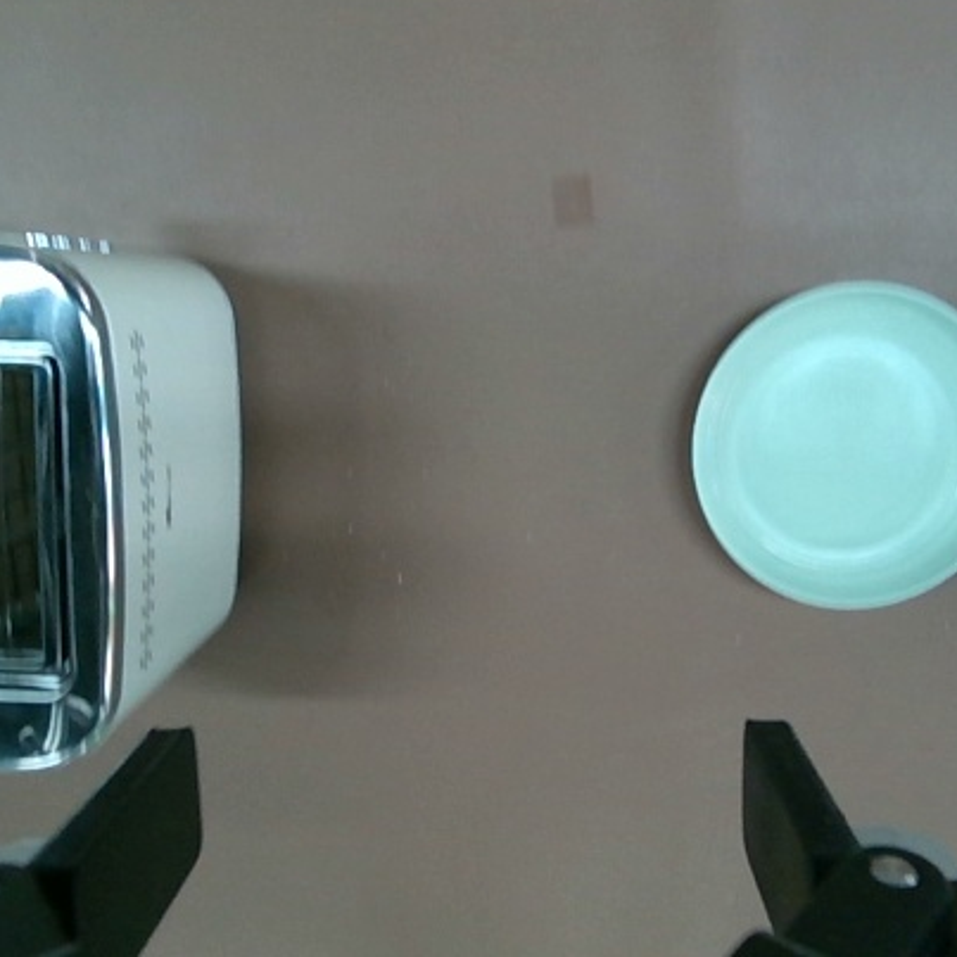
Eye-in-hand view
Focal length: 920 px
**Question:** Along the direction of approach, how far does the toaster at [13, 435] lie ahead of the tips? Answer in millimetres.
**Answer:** Approx. 271 millimetres.

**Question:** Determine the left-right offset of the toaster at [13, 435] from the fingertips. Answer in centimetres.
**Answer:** Roughly 23.7 centimetres left for the toaster at [13, 435].

